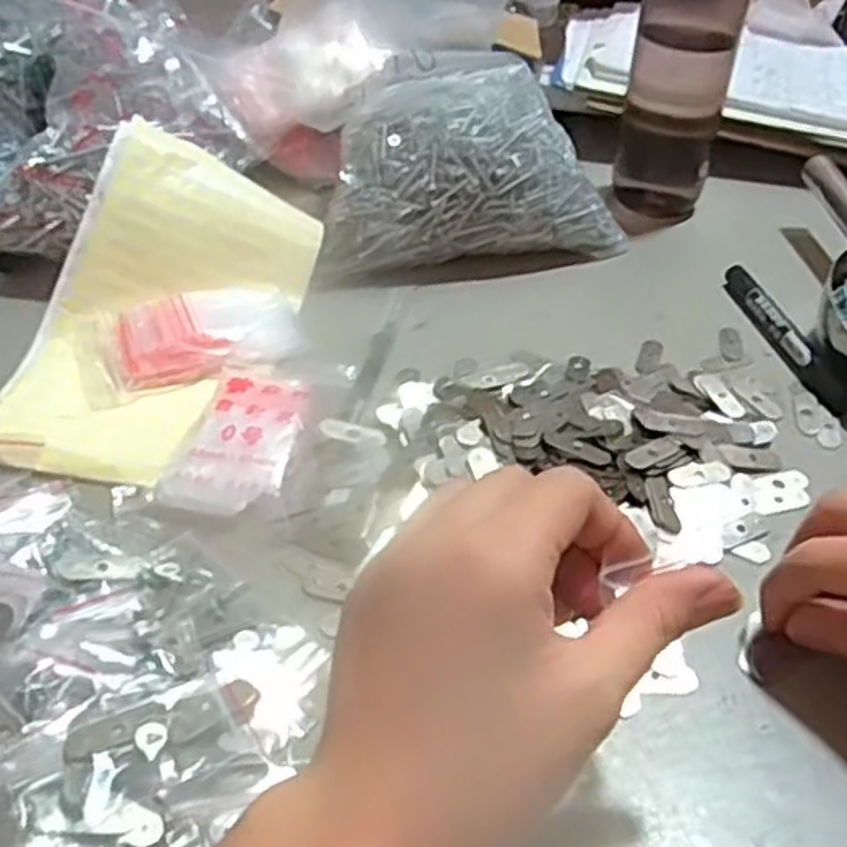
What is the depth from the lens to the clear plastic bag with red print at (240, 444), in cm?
43.2
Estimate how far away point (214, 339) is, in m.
0.487
